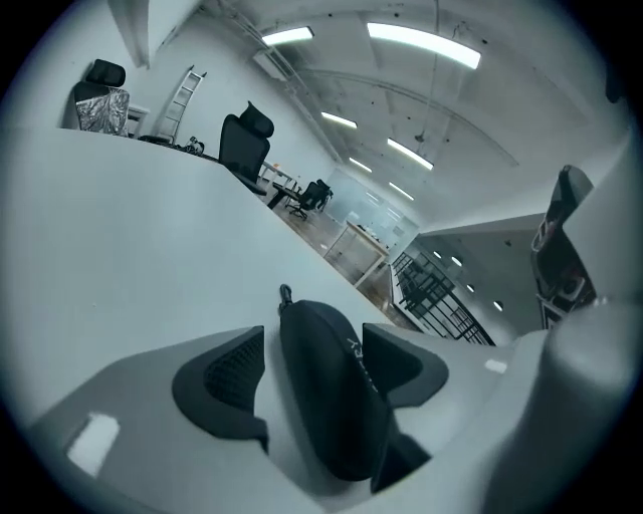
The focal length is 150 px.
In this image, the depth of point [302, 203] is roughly 11 ft.
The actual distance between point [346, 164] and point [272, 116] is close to 12 ft.
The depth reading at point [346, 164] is 19 ft.
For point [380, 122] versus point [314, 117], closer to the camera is point [380, 122].
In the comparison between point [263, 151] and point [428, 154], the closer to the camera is point [263, 151].
